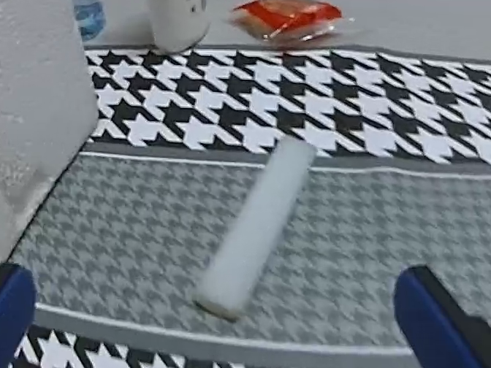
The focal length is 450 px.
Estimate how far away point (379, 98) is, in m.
0.280
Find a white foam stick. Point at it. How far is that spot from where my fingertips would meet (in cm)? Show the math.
Where the fingertips would meet: pixel (217, 264), depth ≈ 12.9 cm
White foam stick: pixel (231, 277), depth ≈ 18.2 cm
Forward = object depth - fingertip depth = 18.2 - 12.9 = 5.3 cm
Right of the fingertips ≈ 0.6 cm
Down from the fingertips ≈ 2.1 cm
Total distance = √(forward² + right² + down²) = √(5.3² + 0.6² + 2.1²) = 5.7 cm
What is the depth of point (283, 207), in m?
0.210
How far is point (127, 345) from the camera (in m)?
0.171
